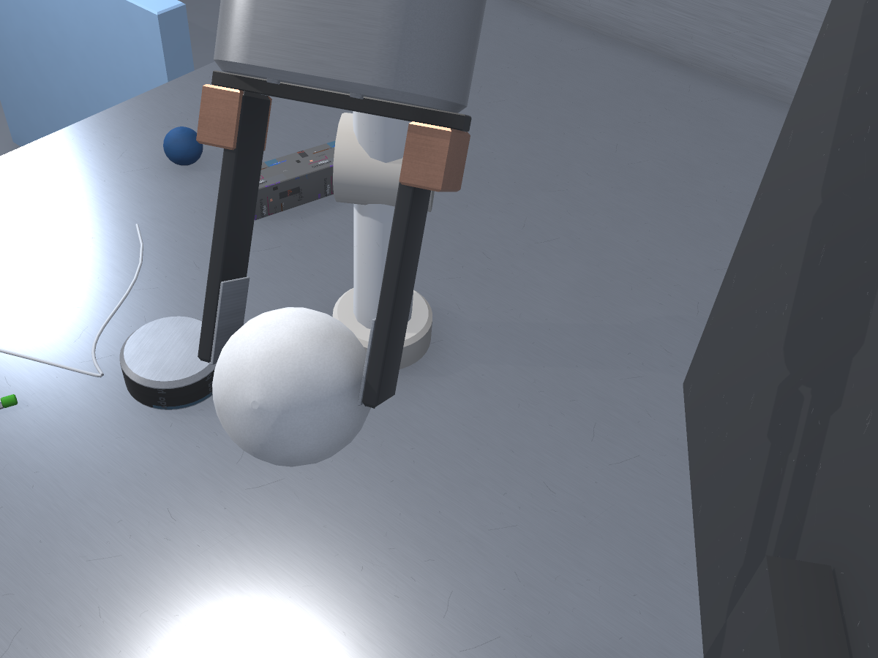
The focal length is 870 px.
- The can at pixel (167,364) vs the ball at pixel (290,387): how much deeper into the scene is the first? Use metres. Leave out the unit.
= 0.386
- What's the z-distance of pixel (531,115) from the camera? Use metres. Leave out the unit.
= 1.122
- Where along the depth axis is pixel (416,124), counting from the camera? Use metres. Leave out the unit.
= 0.321
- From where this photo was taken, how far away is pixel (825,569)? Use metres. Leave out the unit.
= 0.337
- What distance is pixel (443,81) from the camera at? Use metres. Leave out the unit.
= 0.313
